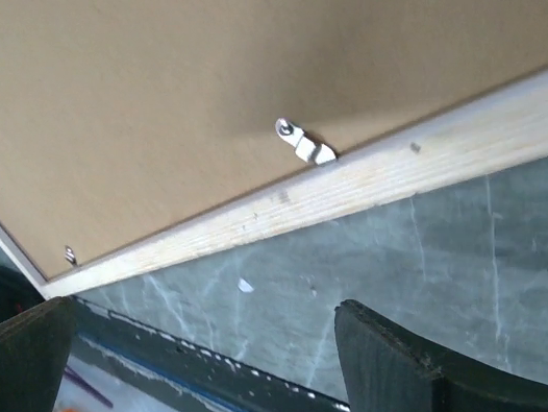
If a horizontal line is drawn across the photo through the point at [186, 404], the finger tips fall above it.
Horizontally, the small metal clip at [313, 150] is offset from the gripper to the right.
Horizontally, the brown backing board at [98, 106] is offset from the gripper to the left.
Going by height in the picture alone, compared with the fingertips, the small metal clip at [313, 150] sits higher.
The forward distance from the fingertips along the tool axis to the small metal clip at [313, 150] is 45 mm.
